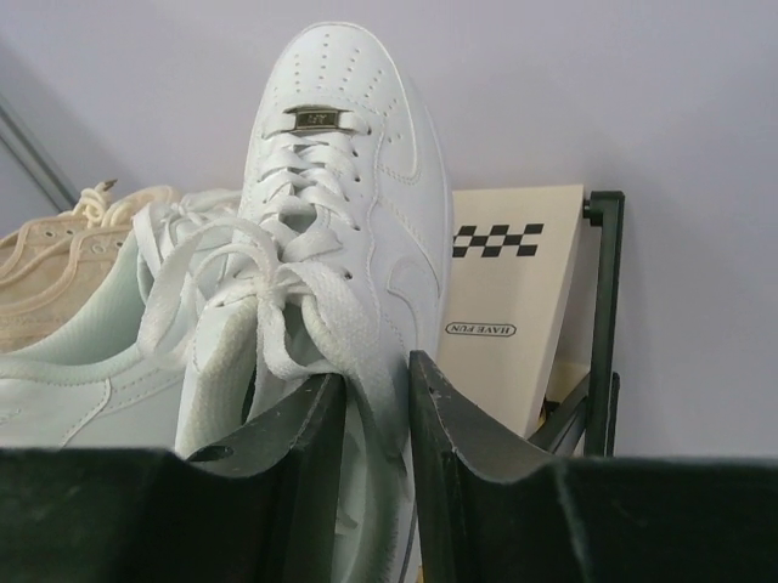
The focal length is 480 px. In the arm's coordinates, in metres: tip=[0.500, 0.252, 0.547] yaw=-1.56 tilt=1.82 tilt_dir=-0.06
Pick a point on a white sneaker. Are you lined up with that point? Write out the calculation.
White sneaker: pixel (347, 185)
Going straight down, the gripper lands at: (376, 360)
Error right in the image ≈ 0.001 m
Error up in the image ≈ 0.036 m
Image right, in the arm's axes = (cos(yaw), sin(yaw)) = (cos(-1.56), sin(-1.56)) = (0.011, -1.000)
Image up, in the arm's axes = (-sin(yaw), cos(yaw)) = (1.000, 0.011)
Move = error right × image right + error up × image up = 0.001 × (0.011, -1.000) + 0.036 × (1.000, 0.011) = (0.036, -0.001) m
New position = tip + move = (0.500, 0.252) + (0.036, -0.001) = (0.536, 0.251) m
Length of the move = √(0.036² + (-0.001)²) = 0.036 m
Lined up (within 0.02 m)? 0.036 ≥ 0.02, so no
